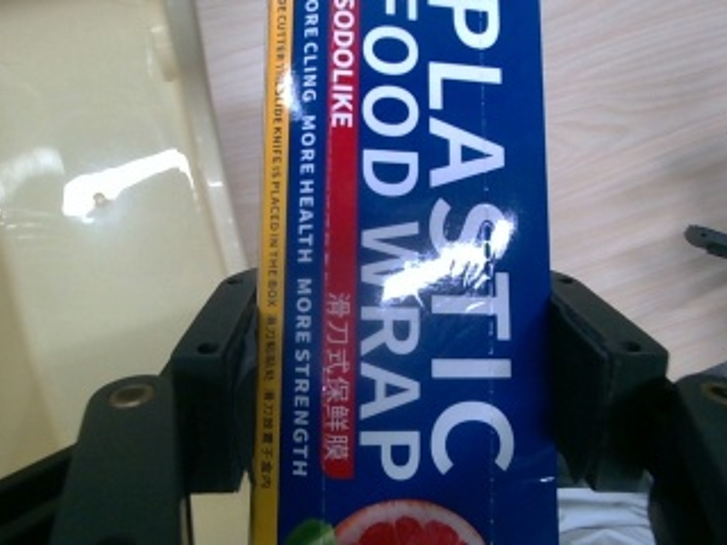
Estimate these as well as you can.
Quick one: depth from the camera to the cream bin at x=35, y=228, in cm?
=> 31.9 centimetres.
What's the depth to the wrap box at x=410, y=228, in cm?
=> 9.1 centimetres.
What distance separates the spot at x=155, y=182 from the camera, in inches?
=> 13.3 inches.
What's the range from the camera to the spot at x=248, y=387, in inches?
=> 3.1 inches.
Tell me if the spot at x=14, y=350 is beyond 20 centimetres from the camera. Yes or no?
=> Yes.
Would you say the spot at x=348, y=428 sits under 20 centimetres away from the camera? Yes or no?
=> Yes.
